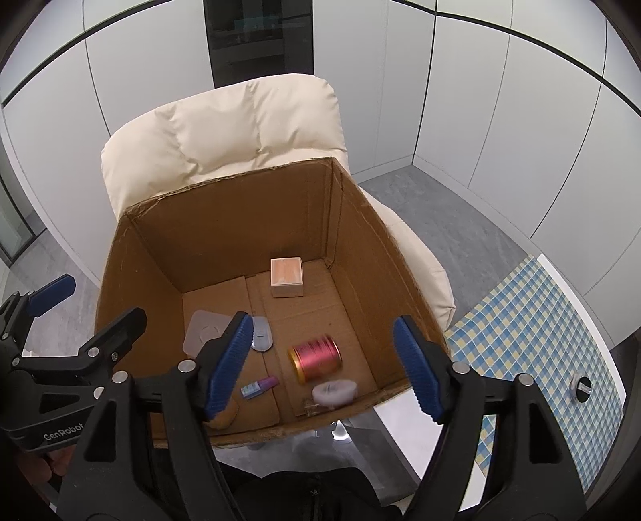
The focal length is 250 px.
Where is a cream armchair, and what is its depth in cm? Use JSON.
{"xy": [248, 124], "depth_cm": 43.3}
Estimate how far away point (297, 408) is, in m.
0.298
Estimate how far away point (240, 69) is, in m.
0.604
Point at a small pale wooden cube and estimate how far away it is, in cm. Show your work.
Position in the image: (287, 277)
Edges: (285, 257), (287, 297)
Apparent span = √((287 - 285)² + (297 - 257)²) = 40 px
True span ≈ 6.5 cm
Depth = focal length × true span / apparent span = 250 × 6.5 / 40 = 40.6 cm
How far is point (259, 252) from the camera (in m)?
0.399
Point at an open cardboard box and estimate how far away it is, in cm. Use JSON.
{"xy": [224, 217], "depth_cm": 32.0}
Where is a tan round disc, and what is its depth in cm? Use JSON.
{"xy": [224, 417], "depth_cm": 27.3}
